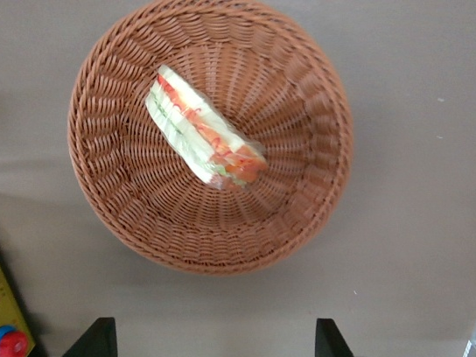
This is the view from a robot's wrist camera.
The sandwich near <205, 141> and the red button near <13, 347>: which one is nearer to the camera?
the sandwich

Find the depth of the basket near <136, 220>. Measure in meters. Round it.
approx. 0.41 meters

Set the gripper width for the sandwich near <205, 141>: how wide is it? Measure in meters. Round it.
approx. 0.05 meters

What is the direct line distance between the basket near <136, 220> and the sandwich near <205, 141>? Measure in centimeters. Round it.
approx. 17 centimeters

